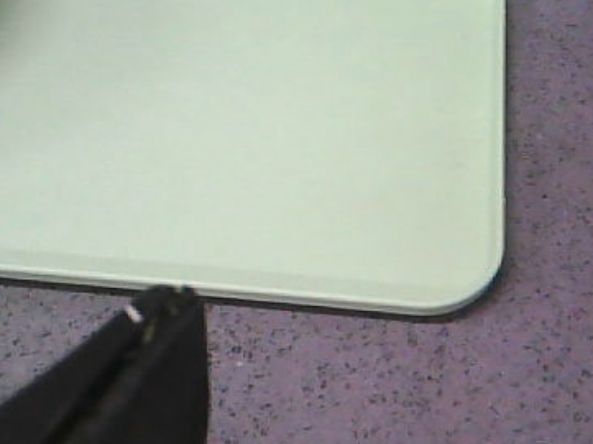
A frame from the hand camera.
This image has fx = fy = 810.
the tray at (117, 109) along-axis offset from the fingertips: 11.3 inches.
the tray at (117, 109) side relative to gripper (left/right): Left.
